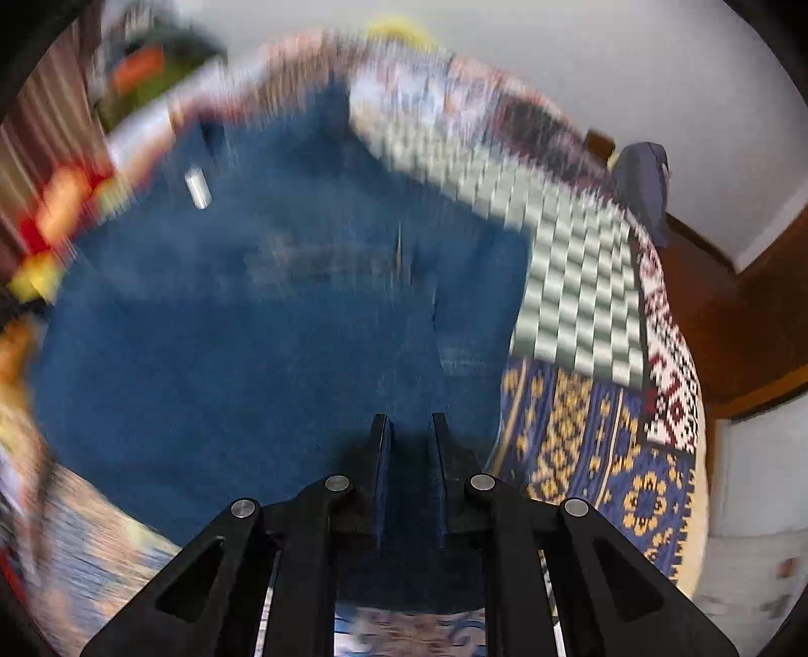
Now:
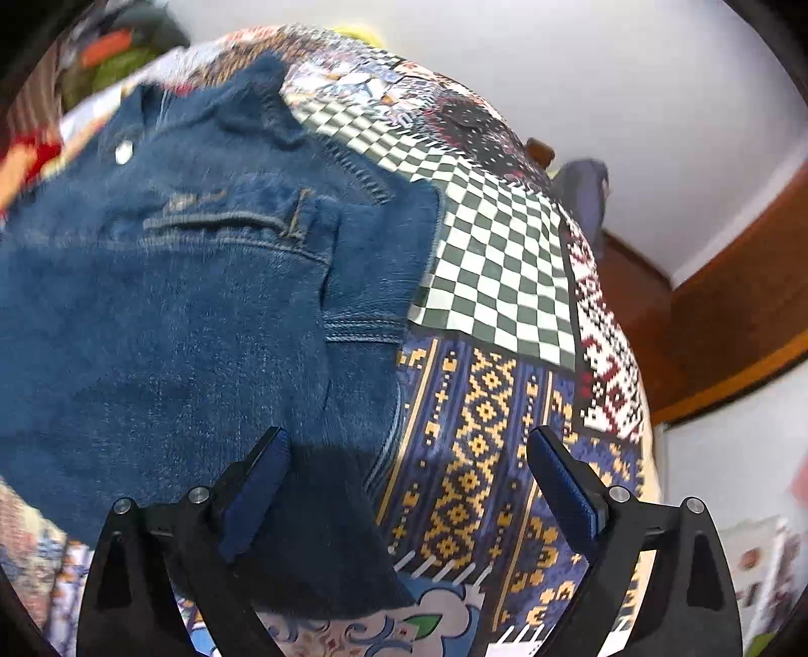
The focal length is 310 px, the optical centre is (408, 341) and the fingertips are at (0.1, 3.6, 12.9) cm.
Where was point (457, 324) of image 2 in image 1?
[542, 350]
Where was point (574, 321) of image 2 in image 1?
[643, 338]
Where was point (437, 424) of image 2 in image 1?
[525, 439]
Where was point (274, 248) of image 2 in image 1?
[384, 291]
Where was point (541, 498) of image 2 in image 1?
[606, 504]
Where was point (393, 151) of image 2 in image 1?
[469, 165]
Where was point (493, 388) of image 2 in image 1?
[573, 406]
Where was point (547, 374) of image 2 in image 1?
[618, 391]
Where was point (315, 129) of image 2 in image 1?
[389, 148]
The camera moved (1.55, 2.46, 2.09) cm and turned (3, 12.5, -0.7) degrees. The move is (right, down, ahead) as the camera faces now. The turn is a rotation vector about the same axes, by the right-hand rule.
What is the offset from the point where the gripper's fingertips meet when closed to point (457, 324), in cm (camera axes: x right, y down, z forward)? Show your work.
Match in image 1: (542, 350)
Lens distortion: small
With the camera's turn undone = (542, 350) rotated by (-3, -12.5, 0.7) degrees = (468, 366)
Parallax in y = 366 - 324 = 42 px
Pixels from centre = 366 - 341 = 25 px
Depth = (focal length * move down - pixels from centre * move ahead) / parallax = (310 * 2.46 - 25 * 2.09) / 42 = (762.6 - 52.25) / 42 = 710.35 / 42 = 16.9 cm
Right of the camera = (x - centre x) * depth / focal length = (457 - 408) * 16.9 / 310 = 2.7 cm
Down from the camera = (y - centre y) * depth / focal length = (324 - 341) * 16.9 / 310 = -0.9 cm
Offset = (right, down, depth) - fingertips = (2.7, -0.9, 16.9) - (0.1, 3.6, 12.9) = (2.6, -4.5, 4.0) cm
Between the fingers? no
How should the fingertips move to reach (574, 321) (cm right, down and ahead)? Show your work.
Match in image 1: (643, 338)
Lens distortion: noticeable, but triangulation still works here
With the camera's turn undone = (643, 338) rotated by (-3, -12.5, 0.7) degrees = (550, 356)
Parallax in y = 356 - 321 = 35 px
Pixels from centre = 356 - 341 = 15 px
Depth = (focal length * move down - pixels from centre * move ahead) / parallax = (310 * 2.46 - 15 * 2.09) / 35 = (762.6 - 31.35) / 35 = 731.25 / 35 = 20.9 cm
Right of the camera: about 12.6 cm
Down from the camera: about -1.5 cm
Offset = (right, down, depth) - fingertips = (12.6, -1.5, 20.9) - (0.1, 3.6, 12.9) = (12.5, -5.1, 8.0) cm
Between the fingers? no
